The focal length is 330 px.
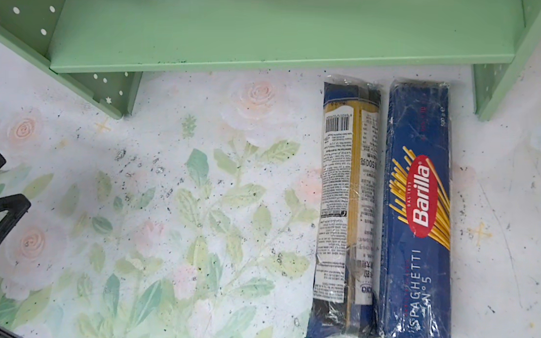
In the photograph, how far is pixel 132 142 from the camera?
1.676 feet

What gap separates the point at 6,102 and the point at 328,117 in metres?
0.539

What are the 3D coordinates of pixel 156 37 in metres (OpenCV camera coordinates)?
(-0.118, -0.132, 0.381)

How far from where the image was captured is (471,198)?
345mm

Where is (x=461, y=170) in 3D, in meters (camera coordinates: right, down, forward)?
(0.227, 0.002, 0.357)

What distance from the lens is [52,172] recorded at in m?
0.535

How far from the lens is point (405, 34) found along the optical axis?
0.970 ft

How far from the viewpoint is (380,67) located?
1.408ft

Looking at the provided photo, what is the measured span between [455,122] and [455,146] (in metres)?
0.030

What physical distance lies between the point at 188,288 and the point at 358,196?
0.231 metres

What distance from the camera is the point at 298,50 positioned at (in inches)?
12.77

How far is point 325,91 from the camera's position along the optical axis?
1.377ft

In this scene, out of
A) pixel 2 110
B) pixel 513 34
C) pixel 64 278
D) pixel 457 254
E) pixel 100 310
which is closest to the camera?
pixel 513 34

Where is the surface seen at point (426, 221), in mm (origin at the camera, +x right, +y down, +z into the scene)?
(160, 51, 314)

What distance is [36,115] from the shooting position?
582 mm

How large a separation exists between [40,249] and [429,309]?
50.4 cm

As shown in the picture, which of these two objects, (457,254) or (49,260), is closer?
(457,254)

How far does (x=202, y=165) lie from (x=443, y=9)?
1.099 feet

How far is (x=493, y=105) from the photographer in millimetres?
326

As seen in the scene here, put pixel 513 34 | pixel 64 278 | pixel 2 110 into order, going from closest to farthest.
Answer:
pixel 513 34 < pixel 64 278 < pixel 2 110

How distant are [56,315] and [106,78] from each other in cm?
29.5

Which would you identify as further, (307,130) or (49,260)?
(49,260)

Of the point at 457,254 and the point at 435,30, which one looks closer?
the point at 435,30
